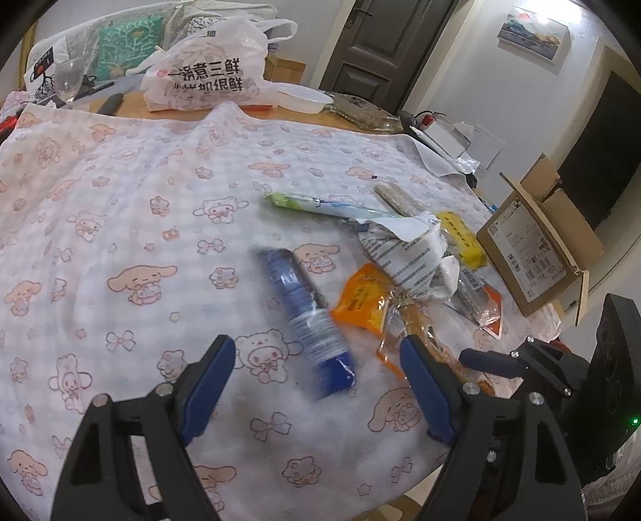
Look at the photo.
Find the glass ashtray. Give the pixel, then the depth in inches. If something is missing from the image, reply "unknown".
unknown
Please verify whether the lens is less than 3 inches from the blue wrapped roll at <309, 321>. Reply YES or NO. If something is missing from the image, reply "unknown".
NO
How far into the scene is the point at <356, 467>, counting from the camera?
4.2 inches
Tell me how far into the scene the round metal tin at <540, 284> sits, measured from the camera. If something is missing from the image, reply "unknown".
unknown
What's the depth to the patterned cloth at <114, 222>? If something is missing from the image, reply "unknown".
5.7 inches
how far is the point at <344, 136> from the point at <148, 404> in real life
18.2 inches
